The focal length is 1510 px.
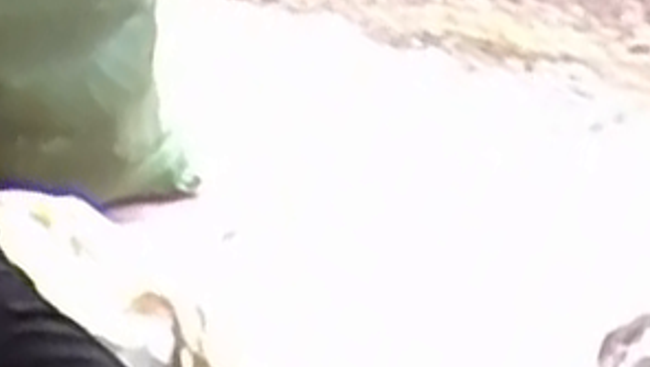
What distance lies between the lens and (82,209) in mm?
1727

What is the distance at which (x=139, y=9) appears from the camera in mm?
2234

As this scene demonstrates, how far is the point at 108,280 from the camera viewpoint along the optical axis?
5.563 ft

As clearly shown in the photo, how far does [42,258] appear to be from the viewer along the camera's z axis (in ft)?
5.571

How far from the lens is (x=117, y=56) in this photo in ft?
7.482

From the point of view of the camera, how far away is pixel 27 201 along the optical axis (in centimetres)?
169.5

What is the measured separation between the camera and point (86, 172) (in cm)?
238.6
